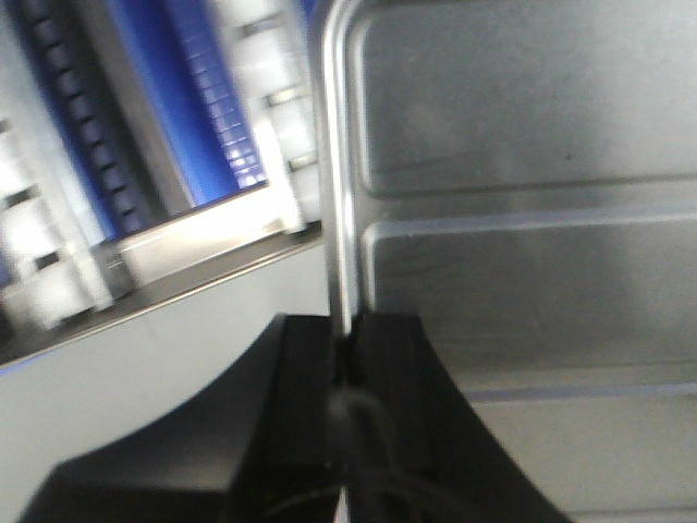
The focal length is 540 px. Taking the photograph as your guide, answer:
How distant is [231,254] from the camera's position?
290 millimetres

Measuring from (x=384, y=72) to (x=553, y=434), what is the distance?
9.5 centimetres

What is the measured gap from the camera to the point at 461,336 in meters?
0.123

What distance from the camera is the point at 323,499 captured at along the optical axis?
0.078 metres

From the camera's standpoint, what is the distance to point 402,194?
0.359 ft

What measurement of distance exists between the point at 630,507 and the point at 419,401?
0.317ft

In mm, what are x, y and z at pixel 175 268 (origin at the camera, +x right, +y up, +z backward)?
(-87, -17, -292)

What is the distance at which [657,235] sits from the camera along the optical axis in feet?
0.366

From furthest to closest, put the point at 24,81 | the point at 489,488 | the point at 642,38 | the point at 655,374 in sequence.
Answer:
the point at 24,81 > the point at 655,374 > the point at 642,38 > the point at 489,488

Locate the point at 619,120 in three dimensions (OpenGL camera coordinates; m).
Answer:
(0.054, 0.022, -0.103)

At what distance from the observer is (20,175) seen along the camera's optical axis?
0.261 metres

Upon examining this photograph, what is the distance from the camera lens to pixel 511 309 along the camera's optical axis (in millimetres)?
118

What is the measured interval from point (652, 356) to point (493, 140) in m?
0.067

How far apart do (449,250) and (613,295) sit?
3.7 centimetres

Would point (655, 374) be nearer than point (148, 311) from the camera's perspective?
Yes

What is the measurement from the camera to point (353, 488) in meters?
0.072

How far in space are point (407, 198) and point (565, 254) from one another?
0.117 ft

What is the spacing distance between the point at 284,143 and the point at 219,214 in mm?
53

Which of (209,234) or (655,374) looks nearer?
(655,374)

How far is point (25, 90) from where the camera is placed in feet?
0.868

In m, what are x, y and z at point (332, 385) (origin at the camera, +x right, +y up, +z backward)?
(-0.001, -0.024, -0.087)

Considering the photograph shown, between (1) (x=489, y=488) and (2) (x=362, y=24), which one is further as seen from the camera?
(2) (x=362, y=24)

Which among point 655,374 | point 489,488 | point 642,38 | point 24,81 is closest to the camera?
point 489,488
